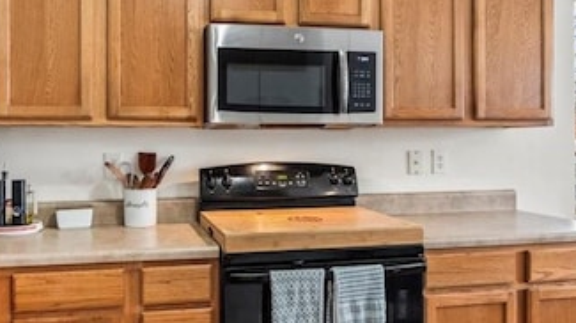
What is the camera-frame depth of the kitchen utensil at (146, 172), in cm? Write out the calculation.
Edges: (146, 151), (146, 188)
Actual size parallel to the image plane ≈ 15.9 cm
Size in pixels = 188 - 151 = 37 px
Focal length ≈ 590 px
Depth = focal length × actual size / size in pixels = 590 × 15.9 / 37 = 253.5 cm
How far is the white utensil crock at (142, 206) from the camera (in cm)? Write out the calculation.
Edges: (140, 188), (140, 228)
Actual size parallel to the image plane ≈ 16.7 cm
Size in pixels = 228 - 188 = 40 px
Depth = focal length × actual size / size in pixels = 590 × 16.7 / 40 = 246.3 cm
